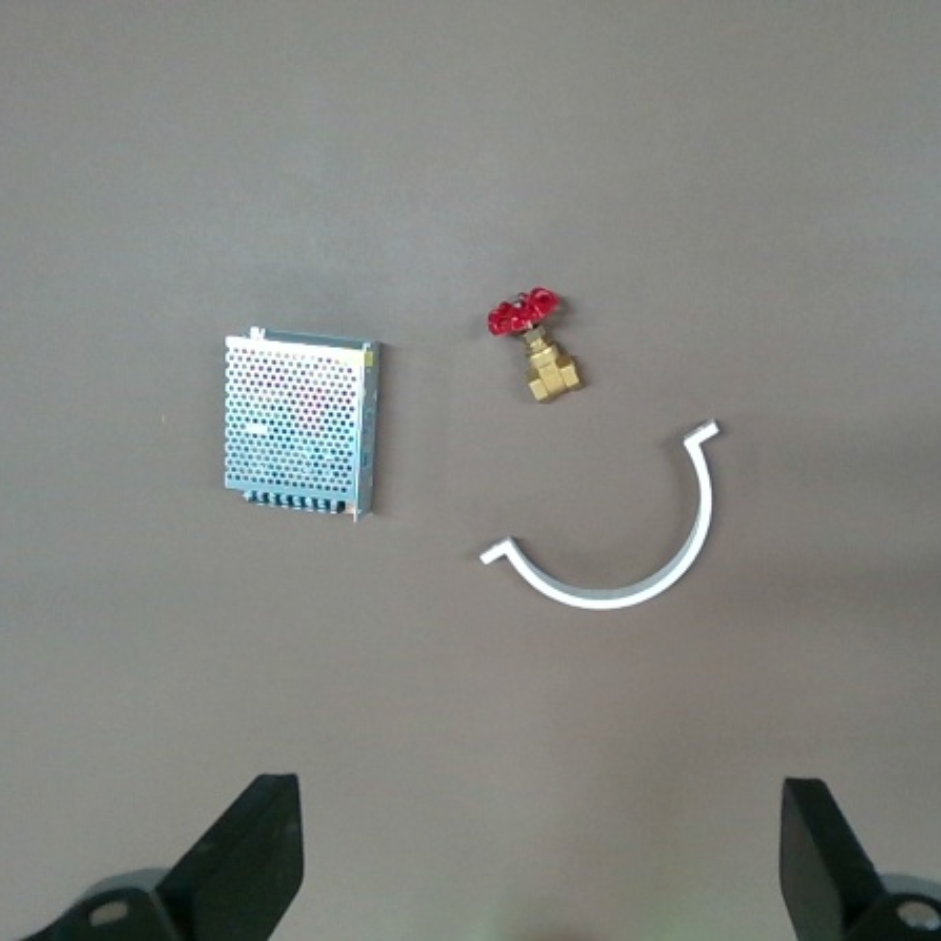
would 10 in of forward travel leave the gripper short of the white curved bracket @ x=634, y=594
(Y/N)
Y
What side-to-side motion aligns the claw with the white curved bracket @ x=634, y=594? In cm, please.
right by 4.1 cm
